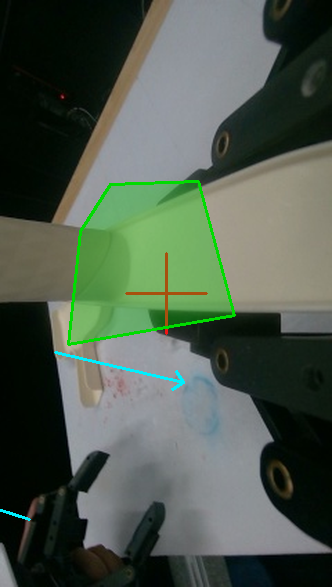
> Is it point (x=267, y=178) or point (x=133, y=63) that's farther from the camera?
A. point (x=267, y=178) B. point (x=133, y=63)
B
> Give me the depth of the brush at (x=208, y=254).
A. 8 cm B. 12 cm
A
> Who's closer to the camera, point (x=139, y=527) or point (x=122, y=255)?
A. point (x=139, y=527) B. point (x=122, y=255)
B
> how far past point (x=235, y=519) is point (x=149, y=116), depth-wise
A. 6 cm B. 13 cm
B
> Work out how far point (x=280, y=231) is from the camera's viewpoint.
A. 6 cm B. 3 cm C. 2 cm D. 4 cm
A
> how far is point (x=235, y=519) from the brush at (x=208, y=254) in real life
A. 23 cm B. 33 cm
A
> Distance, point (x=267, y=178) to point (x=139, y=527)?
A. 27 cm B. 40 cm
A
